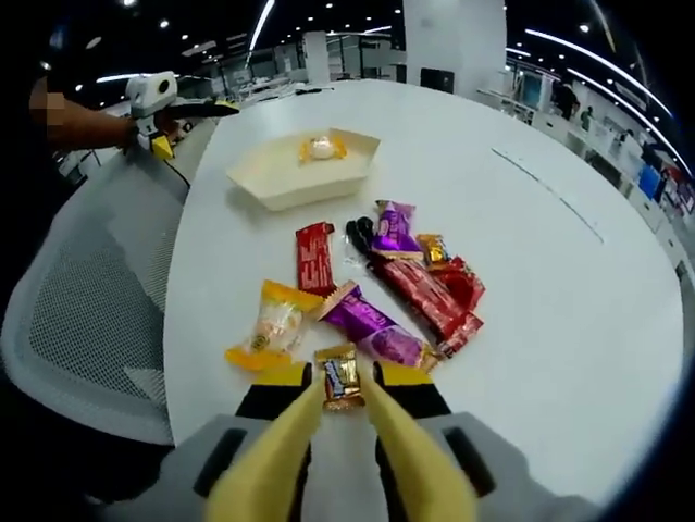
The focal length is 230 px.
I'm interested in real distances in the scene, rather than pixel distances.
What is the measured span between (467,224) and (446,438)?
0.709 ft

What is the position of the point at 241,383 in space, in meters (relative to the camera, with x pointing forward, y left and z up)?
(0.132, 0.074, -0.086)

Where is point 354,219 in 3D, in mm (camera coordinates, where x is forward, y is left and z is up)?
(234, -7, 43)

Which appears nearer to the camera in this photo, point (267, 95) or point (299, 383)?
point (299, 383)

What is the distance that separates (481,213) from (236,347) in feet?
0.903

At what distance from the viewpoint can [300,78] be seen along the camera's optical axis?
4.363 metres

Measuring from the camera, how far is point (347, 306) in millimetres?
153

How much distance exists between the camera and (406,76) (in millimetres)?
2581

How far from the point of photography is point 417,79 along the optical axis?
232.8 centimetres

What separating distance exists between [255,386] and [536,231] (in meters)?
0.312

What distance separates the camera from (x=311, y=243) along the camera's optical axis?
0.197 meters

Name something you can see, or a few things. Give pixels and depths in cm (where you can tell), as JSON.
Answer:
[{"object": "tray", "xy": [285, 179], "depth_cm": 29.4}, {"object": "table", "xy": [566, 283]}, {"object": "gold-wrapped candy", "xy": [339, 377], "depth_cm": 11.8}]

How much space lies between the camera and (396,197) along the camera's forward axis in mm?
255

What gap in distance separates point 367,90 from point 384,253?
108.7 centimetres

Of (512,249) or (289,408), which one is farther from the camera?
(512,249)

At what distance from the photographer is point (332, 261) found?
7.80 inches

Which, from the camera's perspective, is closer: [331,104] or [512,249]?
[512,249]

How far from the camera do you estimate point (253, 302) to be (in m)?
0.176
